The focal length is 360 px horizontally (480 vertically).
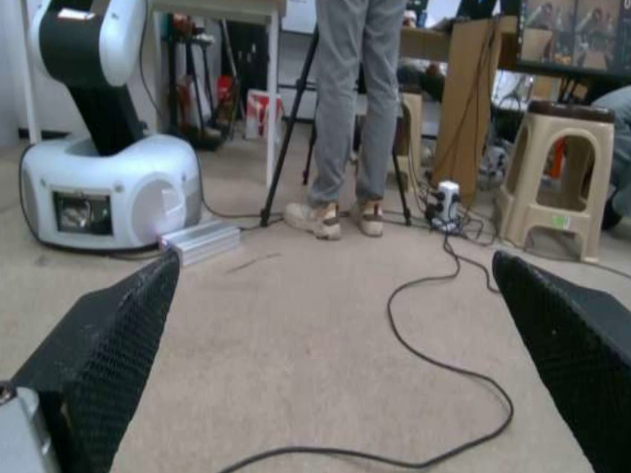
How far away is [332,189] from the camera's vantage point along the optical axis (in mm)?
1343

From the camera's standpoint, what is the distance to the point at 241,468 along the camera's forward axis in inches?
22.91

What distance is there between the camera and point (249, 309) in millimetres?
952

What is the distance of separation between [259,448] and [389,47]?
42.16 inches

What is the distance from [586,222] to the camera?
4.930 ft

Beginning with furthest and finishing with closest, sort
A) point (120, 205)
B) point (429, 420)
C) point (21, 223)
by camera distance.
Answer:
point (21, 223) > point (120, 205) > point (429, 420)

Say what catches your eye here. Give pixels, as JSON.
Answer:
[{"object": "black cable", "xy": [425, 359]}]

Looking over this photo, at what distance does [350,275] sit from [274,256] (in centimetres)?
25.8

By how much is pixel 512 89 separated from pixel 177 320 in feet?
10.90

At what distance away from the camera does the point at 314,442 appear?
2.111 feet

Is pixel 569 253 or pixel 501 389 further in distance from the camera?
pixel 569 253

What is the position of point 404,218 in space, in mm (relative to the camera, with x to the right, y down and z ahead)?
(400, -60, 1654)

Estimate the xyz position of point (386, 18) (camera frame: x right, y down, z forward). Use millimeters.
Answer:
(238, -555, 1236)

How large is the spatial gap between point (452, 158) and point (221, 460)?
1.84 meters

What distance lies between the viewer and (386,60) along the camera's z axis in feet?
4.19

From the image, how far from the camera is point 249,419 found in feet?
2.18

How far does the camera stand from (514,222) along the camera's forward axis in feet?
5.11

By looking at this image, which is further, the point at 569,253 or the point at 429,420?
the point at 569,253
